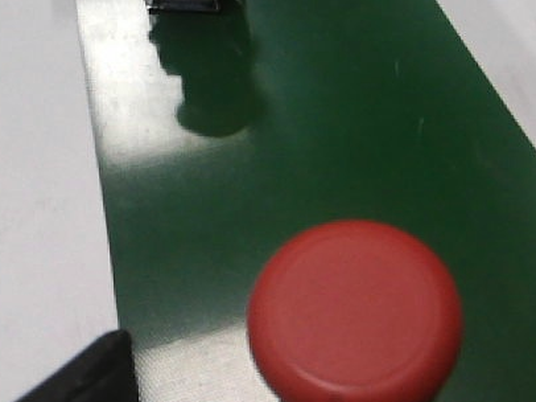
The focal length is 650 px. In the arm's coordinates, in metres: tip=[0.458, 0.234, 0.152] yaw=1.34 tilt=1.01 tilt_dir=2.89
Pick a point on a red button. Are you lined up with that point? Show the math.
Red button: at (357, 323)
Going straight down, the gripper lands at: (352, 373)
Gap right in the picture ≈ 0.002 m
Gap up in the picture ≈ 0.007 m
Picture right, in the arm's axes = (cos(yaw), sin(yaw)) = (cos(1.34), sin(1.34)) = (0.229, 0.973)
Picture up, in the arm's axes = (-sin(yaw), cos(yaw)) = (-0.973, 0.229)
Move = gap right * picture right + gap up * picture up = 0.002 * (0.229, 0.973) + 0.007 * (-0.973, 0.229) = (-0.006, 0.004) m
New position = tip + move = (0.458, 0.234) + (-0.006, 0.004) = (0.452, 0.238) m
Distance to move = sqrt((-0.006)^2 + 0.004^2) = 0.007 m
Lined up (within 0.02 m)? 0.007 < 0.02, so yes
